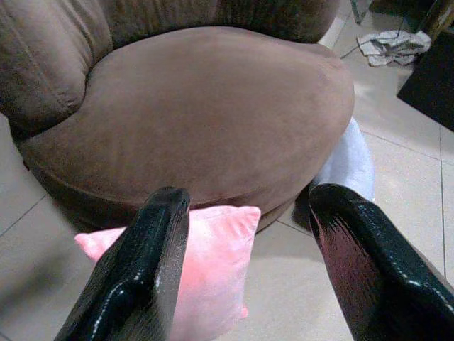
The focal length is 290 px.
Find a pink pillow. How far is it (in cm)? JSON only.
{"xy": [210, 307], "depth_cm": 49.4}
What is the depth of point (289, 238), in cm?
84.2
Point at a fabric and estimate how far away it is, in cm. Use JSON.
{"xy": [232, 115], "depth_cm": 53.4}
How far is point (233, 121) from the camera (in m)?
0.527
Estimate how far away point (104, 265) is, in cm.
6.3
